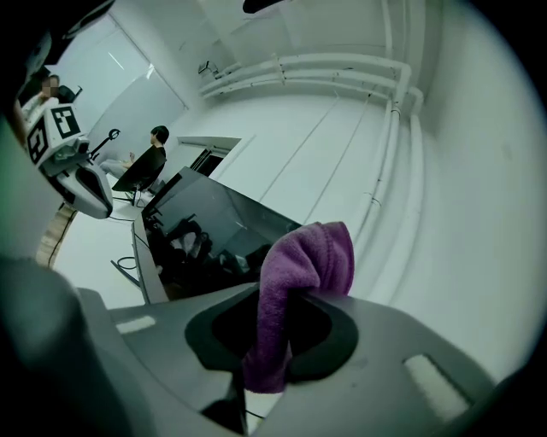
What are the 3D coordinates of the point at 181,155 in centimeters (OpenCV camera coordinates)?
(-157.7, -108.7, 183.2)

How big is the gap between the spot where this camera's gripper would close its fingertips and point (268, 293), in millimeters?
21

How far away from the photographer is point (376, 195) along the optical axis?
1.619ft

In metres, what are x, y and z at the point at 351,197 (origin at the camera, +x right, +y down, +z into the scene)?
(0.408, -0.110, 0.611)

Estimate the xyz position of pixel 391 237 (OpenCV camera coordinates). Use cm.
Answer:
(54.5, 8.7, 47.0)

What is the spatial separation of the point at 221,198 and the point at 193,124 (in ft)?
9.640

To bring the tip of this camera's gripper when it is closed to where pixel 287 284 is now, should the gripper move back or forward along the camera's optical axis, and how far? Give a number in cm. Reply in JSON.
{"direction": "back", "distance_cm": 2.2}

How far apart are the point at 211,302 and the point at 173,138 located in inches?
130.28

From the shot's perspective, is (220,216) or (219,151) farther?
(219,151)

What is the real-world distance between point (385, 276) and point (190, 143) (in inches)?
116.02

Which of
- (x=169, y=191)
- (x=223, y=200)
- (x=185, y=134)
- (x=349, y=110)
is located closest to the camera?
(x=223, y=200)

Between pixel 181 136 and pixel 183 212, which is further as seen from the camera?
pixel 181 136

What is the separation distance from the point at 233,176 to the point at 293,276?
985 millimetres

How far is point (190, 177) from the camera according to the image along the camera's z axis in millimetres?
441

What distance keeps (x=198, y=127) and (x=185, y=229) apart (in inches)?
95.26

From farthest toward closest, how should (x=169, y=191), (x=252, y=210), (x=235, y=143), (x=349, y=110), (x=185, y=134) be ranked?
(x=185, y=134) → (x=235, y=143) → (x=349, y=110) → (x=169, y=191) → (x=252, y=210)

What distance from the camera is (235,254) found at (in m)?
0.230

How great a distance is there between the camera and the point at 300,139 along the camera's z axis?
889 mm

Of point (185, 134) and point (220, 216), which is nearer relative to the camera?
point (220, 216)

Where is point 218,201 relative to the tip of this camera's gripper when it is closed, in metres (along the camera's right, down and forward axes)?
(-0.135, -0.097, 0.212)

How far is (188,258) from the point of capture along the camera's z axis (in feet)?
0.833

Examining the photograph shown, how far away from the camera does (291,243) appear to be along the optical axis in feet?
0.329

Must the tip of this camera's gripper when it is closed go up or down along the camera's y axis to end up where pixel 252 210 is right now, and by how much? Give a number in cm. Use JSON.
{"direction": "up", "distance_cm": 7.1}

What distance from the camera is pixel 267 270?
0.096 m

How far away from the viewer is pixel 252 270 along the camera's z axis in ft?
0.681

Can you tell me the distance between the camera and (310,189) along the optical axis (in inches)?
27.66

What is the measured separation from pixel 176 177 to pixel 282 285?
63.2cm
